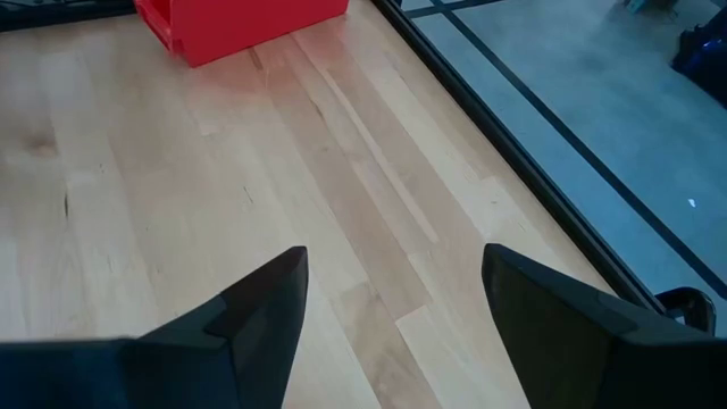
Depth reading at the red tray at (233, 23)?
about 47.2 cm
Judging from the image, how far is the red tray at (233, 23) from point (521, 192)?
about 42.4 cm
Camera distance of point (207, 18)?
about 44.3 cm
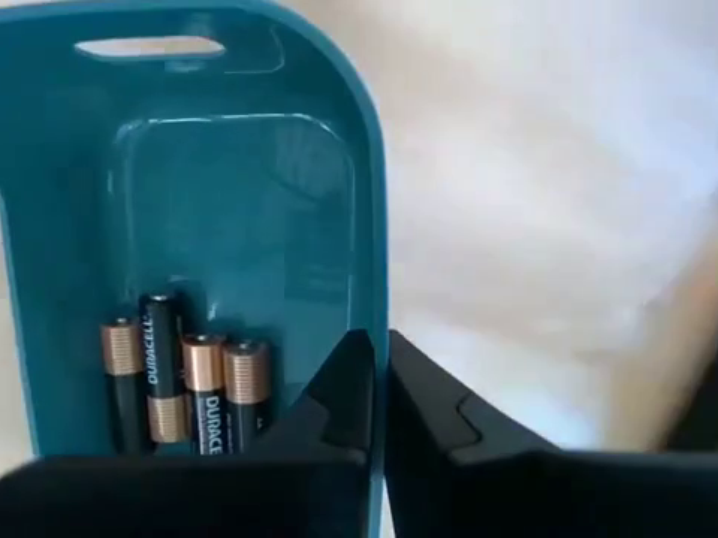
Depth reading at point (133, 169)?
about 15.7 cm
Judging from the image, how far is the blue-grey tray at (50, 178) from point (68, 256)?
about 2.5 cm
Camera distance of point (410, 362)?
about 8.8 cm
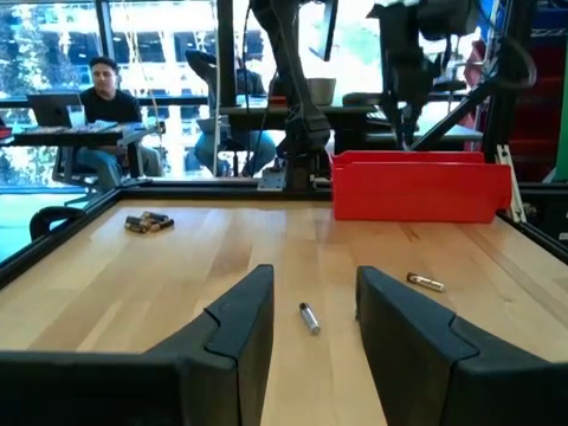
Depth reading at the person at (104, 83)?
about 227.9 cm
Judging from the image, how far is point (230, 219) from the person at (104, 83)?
about 206.2 cm
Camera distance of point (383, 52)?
about 57.1 cm
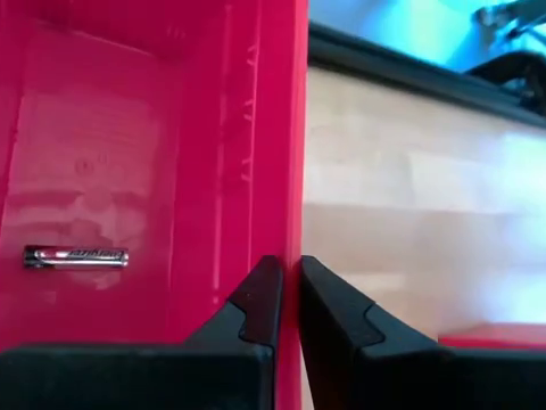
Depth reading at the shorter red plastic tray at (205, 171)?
about 16.0 cm
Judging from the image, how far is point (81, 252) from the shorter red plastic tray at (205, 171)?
about 6.5 cm
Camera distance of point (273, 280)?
about 8.6 cm
